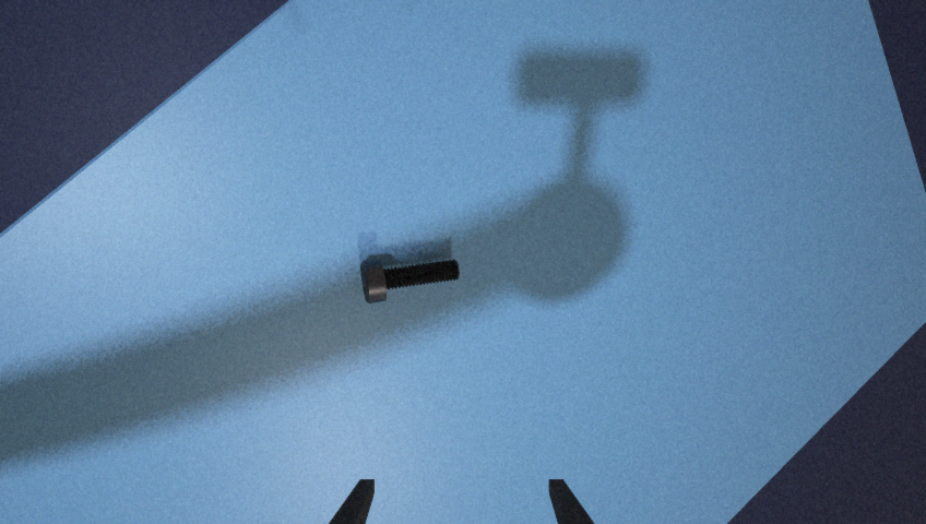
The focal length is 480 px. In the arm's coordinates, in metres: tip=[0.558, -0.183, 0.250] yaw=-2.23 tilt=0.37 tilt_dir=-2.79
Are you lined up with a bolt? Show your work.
Bolt: at (403, 276)
Spot straight below the gripper: (374, 299)
Error right in the image ≈ 0.018 m
Error up in the image ≈ 0.023 m
Image right, in the arm's axes = (cos(yaw), sin(yaw)) = (cos(-2.23), sin(-2.23)) = (-0.612, -0.790)
Image up, in the arm's axes = (-sin(yaw), cos(yaw)) = (0.790, -0.612)
Move = error right * image right + error up * image up = 0.018 * (-0.612, -0.790) + 0.023 * (0.790, -0.612) = (0.007, -0.028) m
Target = tip + move = (0.558, -0.183) + (0.007, -0.028) = (0.565, -0.211) m
Length of the move = sqrt(0.007^2 + (-0.028)^2) = 0.029 m
Lined up (within 0.02 m)? 0.029 >= 0.02, so no
